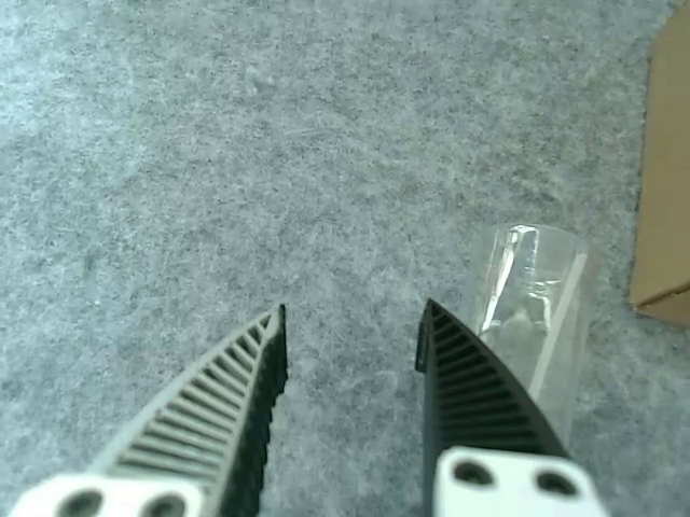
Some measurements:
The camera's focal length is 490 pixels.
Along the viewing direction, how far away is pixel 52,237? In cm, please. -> 19.4 cm
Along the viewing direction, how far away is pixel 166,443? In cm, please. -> 8.5 cm
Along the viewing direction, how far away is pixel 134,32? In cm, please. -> 22.7 cm
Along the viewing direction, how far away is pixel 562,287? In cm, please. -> 18.6 cm
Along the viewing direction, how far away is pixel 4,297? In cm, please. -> 18.6 cm
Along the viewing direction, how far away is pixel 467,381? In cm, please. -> 10.3 cm
